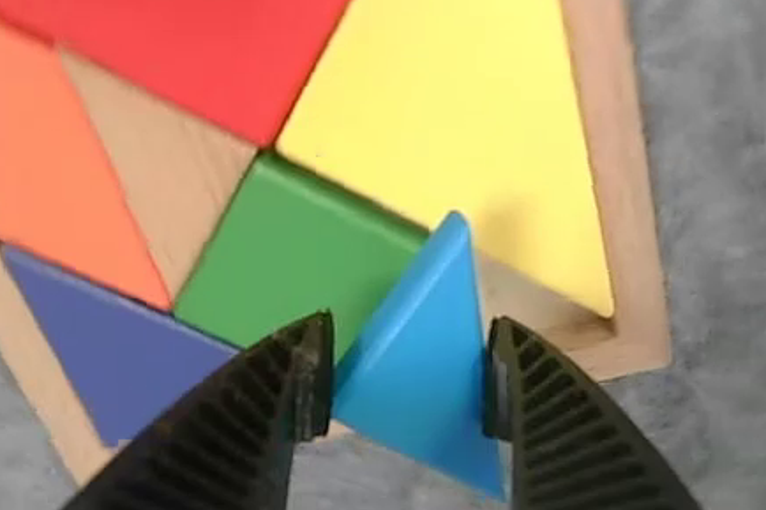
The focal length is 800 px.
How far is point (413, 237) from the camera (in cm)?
14.7
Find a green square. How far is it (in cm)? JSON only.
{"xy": [286, 269], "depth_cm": 14.7}
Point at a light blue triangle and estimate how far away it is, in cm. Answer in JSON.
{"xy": [419, 362], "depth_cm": 11.7}
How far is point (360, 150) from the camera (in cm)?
13.8
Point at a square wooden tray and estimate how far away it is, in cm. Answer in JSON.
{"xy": [616, 161], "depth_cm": 14.5}
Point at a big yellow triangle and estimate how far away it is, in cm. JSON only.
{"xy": [472, 75], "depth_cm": 13.4}
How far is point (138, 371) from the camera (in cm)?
16.0
